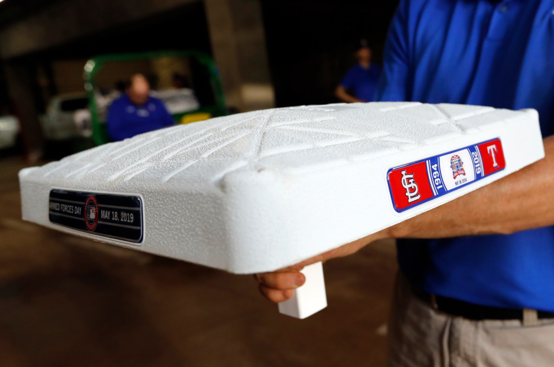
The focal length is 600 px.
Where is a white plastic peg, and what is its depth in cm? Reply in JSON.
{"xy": [307, 294], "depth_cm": 66.7}
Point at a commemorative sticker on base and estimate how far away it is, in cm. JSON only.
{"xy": [443, 173], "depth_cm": 60.8}
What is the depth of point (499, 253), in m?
0.959
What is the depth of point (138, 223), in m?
0.579
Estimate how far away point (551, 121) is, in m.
0.900
